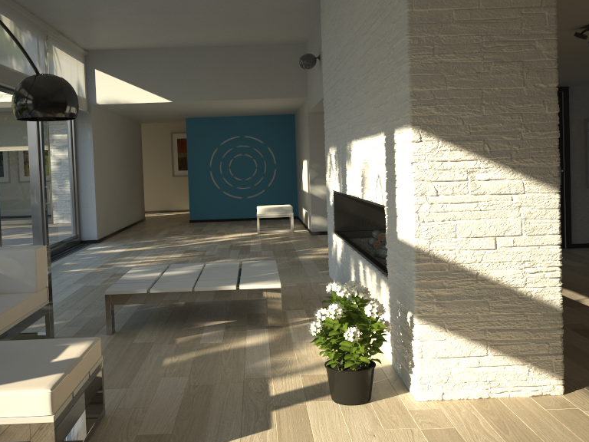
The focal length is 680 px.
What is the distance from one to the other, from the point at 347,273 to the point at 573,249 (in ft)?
13.3

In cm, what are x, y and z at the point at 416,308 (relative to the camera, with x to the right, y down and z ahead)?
(57, 40, 322)

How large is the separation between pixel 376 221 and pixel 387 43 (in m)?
3.04

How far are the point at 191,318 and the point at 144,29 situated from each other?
533 cm

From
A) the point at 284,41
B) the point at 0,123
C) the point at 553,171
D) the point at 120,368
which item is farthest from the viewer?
the point at 284,41

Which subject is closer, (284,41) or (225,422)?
(225,422)

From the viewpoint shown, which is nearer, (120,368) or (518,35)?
(518,35)

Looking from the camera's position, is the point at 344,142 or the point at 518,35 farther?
the point at 344,142

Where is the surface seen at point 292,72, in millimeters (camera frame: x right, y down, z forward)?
(-31, -2356, 10713)

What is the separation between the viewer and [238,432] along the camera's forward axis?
2.93 meters

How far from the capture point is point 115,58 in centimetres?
1053

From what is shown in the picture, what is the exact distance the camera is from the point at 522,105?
316 cm

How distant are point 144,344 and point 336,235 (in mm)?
2428

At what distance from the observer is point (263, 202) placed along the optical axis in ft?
46.9

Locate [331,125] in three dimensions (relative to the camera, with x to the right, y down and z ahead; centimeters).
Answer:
(34, -87, 619)

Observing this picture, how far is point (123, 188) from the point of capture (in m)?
13.0

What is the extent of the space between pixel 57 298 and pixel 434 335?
13.1 ft

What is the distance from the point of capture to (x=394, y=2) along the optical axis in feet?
10.9

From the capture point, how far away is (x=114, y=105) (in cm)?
1083

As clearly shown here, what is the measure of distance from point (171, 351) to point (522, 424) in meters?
2.15

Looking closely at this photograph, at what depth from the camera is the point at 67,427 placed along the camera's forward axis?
9.94 feet

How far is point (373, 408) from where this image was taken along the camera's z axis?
3.17 metres

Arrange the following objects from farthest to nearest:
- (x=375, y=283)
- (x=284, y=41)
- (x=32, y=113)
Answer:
1. (x=284, y=41)
2. (x=375, y=283)
3. (x=32, y=113)
